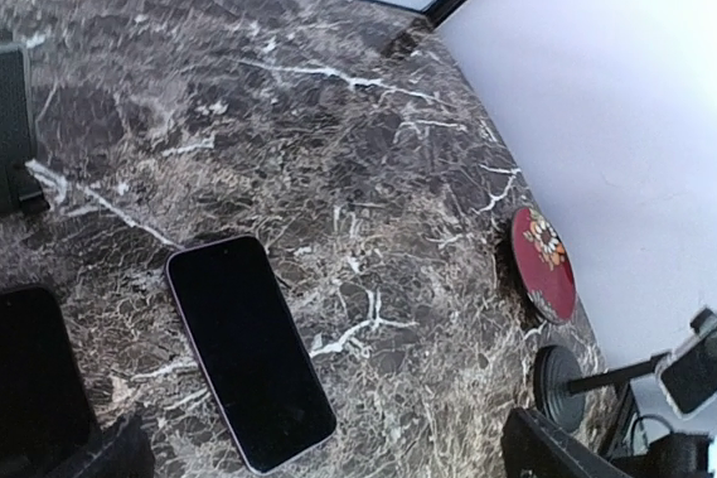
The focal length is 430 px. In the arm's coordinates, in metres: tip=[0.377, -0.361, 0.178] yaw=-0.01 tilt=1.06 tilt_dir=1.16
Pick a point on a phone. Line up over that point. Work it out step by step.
Phone: at (275, 408)
Going straight down, the gripper lands at: (162, 432)
Error right in the image ≈ 0.067 m
Error up in the image ≈ 0.020 m
Image right, in the arm's axes = (cos(yaw), sin(yaw)) = (cos(-0.01), sin(-0.01)) = (1.000, -0.010)
Image up, in the arm's axes = (-sin(yaw), cos(yaw)) = (0.010, 1.000)
Move = error right × image right + error up × image up = 0.067 × (1.000, -0.010) + 0.020 × (0.010, 1.000) = (0.067, 0.019) m
Target = tip + move = (0.377, -0.361) + (0.067, 0.019) = (0.444, -0.342) m
Distance to move = √(0.067² + 0.019²) = 0.070 m
Lined up to begin with (within 0.02 m)? 0.070 ≥ 0.02, so no
